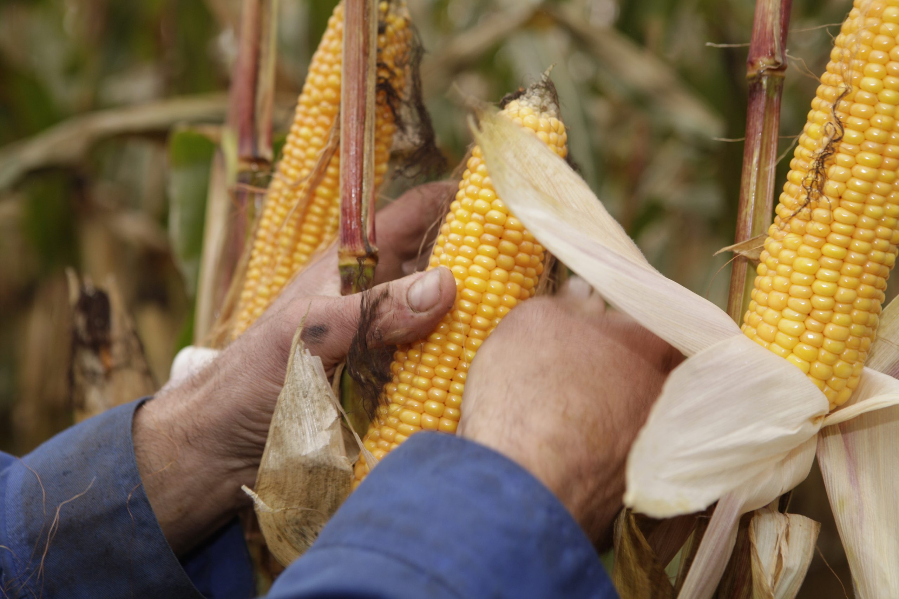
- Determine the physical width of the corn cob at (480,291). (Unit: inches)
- 1.5 in
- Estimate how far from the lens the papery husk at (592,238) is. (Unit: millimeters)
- 318 mm
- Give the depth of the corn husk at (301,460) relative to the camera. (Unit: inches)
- 13.5 in
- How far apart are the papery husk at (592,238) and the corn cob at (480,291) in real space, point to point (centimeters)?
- 5.5 cm
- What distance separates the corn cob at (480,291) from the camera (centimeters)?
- 34.9 cm
